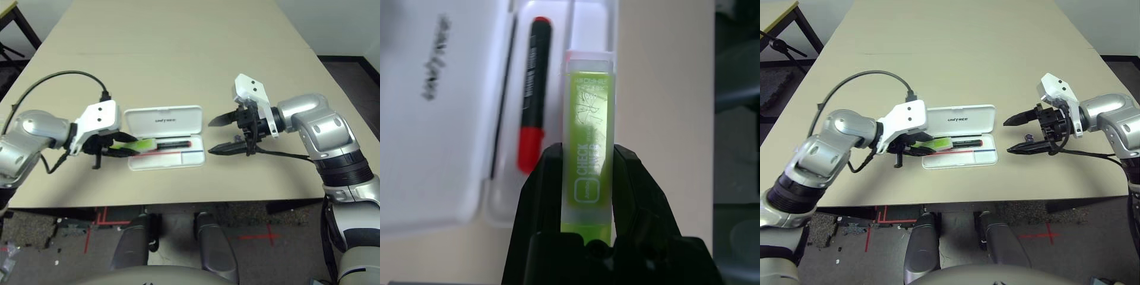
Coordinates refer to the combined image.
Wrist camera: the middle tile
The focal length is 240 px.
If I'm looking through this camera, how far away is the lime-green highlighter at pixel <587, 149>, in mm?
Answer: 106
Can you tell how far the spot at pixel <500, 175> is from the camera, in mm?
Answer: 172
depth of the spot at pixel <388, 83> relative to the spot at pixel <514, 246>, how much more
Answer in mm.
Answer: 51
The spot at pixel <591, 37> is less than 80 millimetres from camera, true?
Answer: No.
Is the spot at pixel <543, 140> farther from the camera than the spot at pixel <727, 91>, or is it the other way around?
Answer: spot at pixel <727, 91>
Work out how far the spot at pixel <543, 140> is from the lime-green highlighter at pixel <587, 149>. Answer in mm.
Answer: 78
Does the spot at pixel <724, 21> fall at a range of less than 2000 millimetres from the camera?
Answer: Yes.
